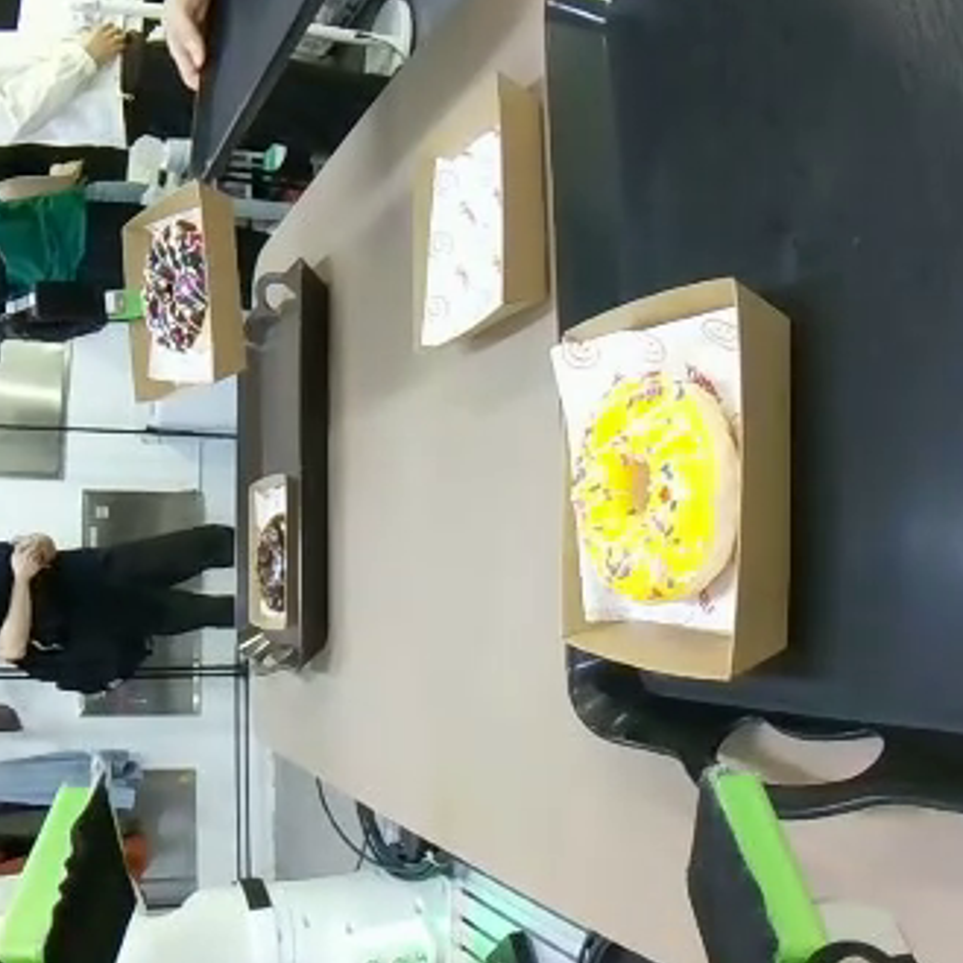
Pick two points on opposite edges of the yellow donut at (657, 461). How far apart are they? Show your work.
True size ≈ 8.9 cm
Opposite edges: (655, 373), (655, 601)
Size in the image = 601 - 373 = 228 px
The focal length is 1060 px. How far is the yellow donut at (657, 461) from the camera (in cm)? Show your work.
Depth = focal length * true size / size in the image = 1060 * 8.9 / 228 = 41.4 cm
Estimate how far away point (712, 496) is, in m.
0.373
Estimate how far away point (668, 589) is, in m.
0.394
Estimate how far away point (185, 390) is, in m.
0.726
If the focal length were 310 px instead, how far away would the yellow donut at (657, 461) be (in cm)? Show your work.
Depth = focal length * true size / size in the image = 310 * 8.9 / 228 = 12.1 cm
